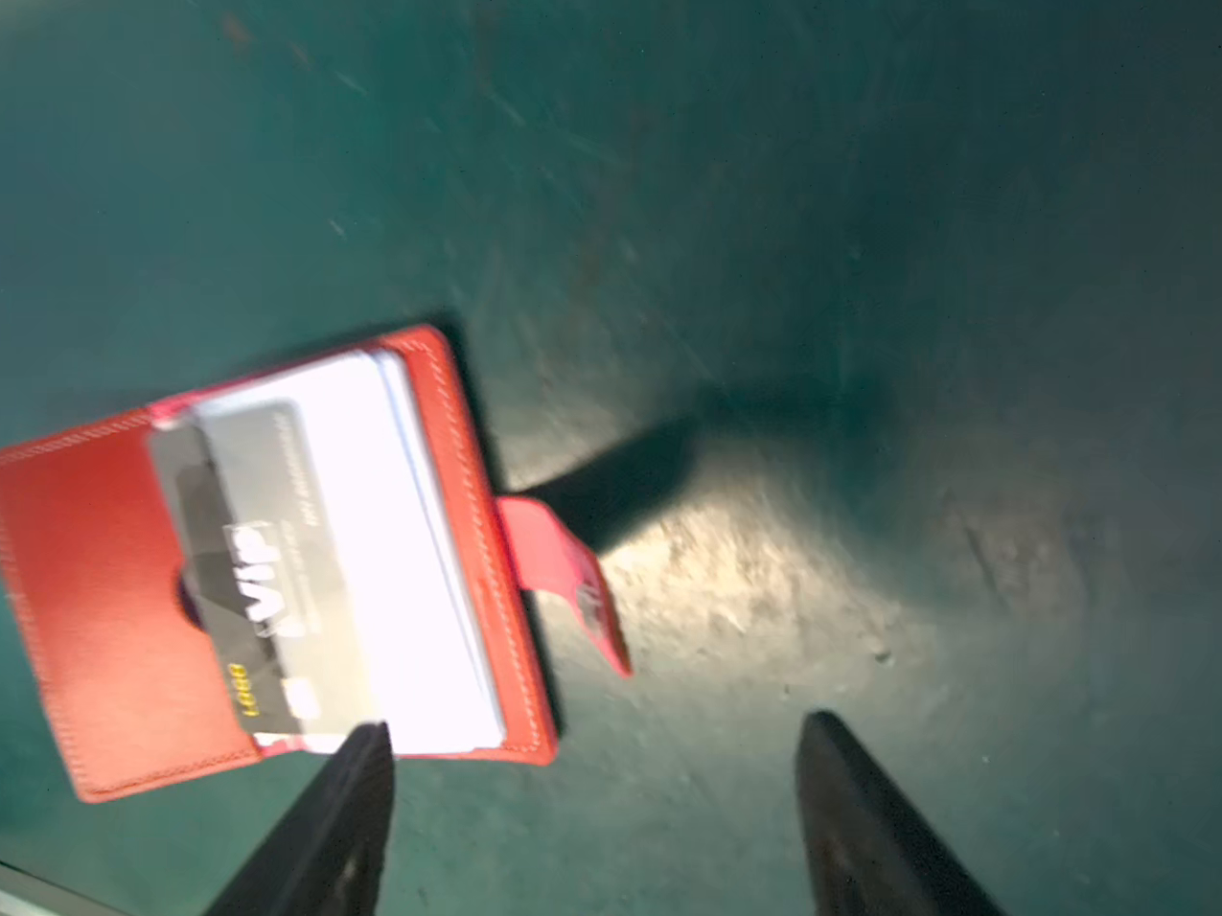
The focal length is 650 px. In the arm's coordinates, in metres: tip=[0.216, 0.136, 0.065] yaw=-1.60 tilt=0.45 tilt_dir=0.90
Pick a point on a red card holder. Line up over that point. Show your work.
Red card holder: pixel (73, 505)
Going straight down, the gripper lands at: (658, 604)
Offset right in the picture: about -0.185 m
Offset up in the picture: about 0.000 m
Picture right, in the arm's axes = (cos(yaw), sin(yaw)) = (cos(-1.60), sin(-1.60)) = (-0.029, -1.000)
Picture up, in the arm's axes = (-sin(yaw), cos(yaw)) = (1.000, -0.029)
Move = offset right * picture right + offset up * picture up = -0.185 * (-0.029, -1.000) + 0.000 * (1.000, -0.029) = (0.005, 0.185) m
New position = tip + move = (0.216, 0.136) + (0.005, 0.185) = (0.221, 0.321) m
Length of the move = sqrt(0.005^2 + 0.185^2) = 0.185 m
Lined up before moving (within 0.02 m)? 0.185 >= 0.02, so no
